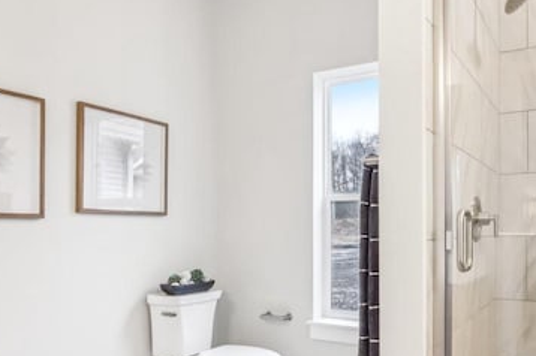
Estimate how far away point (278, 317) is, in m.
3.010
